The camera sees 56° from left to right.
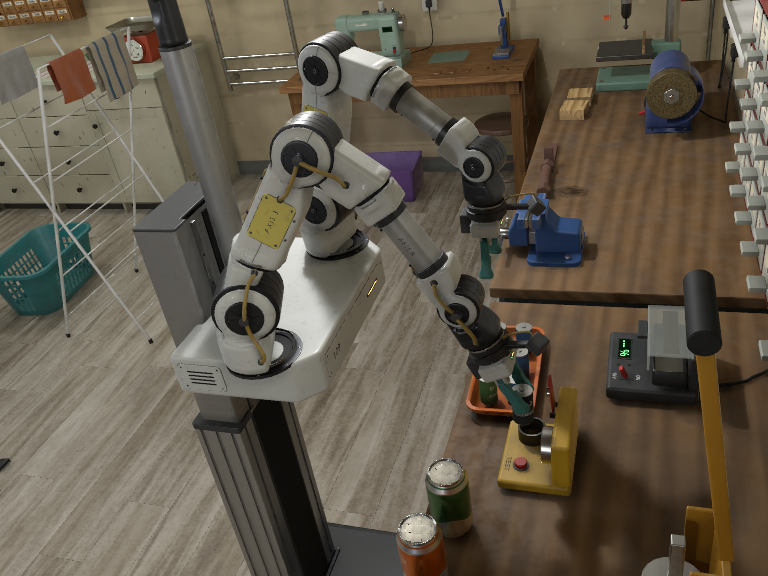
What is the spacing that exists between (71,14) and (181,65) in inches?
159.71

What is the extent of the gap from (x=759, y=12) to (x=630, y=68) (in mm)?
1836

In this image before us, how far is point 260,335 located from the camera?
1124 millimetres

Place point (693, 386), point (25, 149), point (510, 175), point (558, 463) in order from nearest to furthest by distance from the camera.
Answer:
point (558, 463), point (693, 386), point (510, 175), point (25, 149)

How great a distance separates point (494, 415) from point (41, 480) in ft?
6.806

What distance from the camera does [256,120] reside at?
4773mm

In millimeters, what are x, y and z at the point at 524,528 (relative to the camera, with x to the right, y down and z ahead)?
(221, 379, 1149)

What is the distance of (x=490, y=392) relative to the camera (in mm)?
1375

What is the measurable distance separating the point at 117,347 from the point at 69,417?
1.560 feet

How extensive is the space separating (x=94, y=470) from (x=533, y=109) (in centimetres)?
290.8

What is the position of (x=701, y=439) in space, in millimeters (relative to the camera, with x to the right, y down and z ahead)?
(544, 259, 1248)

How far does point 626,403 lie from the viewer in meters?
1.348

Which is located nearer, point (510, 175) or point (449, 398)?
point (449, 398)

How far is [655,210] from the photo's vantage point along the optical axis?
6.357 ft

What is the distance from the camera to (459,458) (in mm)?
1294

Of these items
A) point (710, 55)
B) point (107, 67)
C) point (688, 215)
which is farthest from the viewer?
point (710, 55)

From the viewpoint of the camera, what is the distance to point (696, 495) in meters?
1.153

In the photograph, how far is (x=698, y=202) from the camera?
1.940m

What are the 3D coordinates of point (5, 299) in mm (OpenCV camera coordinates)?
(-1948, 59, 3752)

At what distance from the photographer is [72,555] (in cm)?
240.5

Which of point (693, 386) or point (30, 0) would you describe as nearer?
point (693, 386)

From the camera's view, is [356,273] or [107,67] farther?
[107,67]

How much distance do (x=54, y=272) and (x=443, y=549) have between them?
127.71 inches
